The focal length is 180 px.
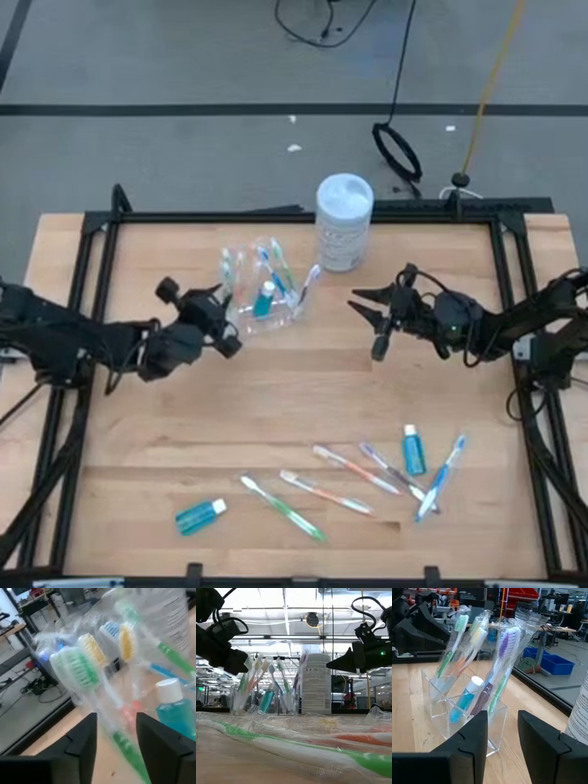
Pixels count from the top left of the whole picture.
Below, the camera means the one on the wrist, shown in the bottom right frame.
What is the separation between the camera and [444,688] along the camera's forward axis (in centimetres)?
29.5

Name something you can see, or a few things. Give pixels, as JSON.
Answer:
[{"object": "holder", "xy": [468, 718]}]

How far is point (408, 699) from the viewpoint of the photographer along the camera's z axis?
368 mm

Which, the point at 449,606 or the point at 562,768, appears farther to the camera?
the point at 449,606

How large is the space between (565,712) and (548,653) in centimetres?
306.8

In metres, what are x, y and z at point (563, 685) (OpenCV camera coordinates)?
(1.098, -0.012, 2.678)

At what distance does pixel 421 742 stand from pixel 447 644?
0.525 ft

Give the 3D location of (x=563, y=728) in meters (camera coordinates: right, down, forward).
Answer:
(0.139, 0.080, 0.339)

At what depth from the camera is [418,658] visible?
55.9 cm

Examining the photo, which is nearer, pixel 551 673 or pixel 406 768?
pixel 406 768

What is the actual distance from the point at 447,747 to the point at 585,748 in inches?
1.89

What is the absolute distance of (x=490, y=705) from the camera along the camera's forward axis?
0.797 feet

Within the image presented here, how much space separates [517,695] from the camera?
17.33 inches

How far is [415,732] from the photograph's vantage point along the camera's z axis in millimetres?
283

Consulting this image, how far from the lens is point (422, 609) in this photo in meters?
0.295

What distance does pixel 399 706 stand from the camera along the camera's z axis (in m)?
0.342

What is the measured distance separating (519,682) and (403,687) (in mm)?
305

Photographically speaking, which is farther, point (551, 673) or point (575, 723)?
point (551, 673)
